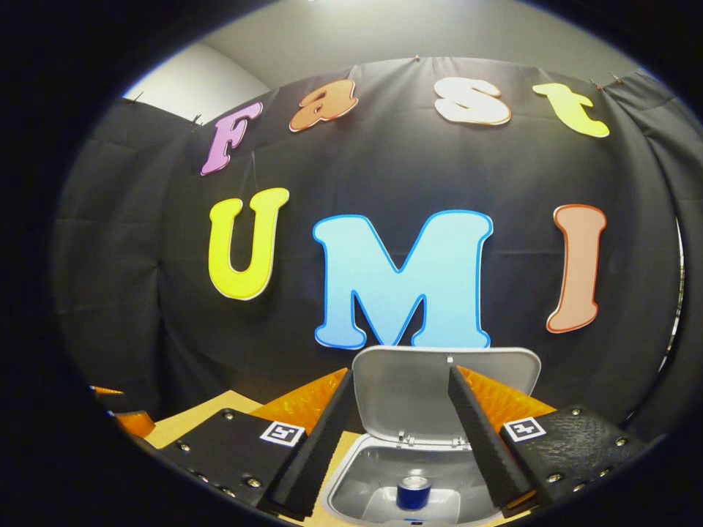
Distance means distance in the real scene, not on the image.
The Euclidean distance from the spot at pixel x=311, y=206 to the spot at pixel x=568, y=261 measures 0.532 meters.
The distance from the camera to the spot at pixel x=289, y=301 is 0.498 meters.
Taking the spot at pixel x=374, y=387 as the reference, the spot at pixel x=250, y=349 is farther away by 0.358 meters.
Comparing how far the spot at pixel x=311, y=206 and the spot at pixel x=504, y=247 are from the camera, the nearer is the spot at pixel x=504, y=247.
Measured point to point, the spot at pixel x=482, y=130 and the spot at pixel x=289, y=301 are 0.591 meters apart.
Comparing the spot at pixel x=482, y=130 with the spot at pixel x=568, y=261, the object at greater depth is the spot at pixel x=482, y=130.
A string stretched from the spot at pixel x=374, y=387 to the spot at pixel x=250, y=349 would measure 0.486 meters.
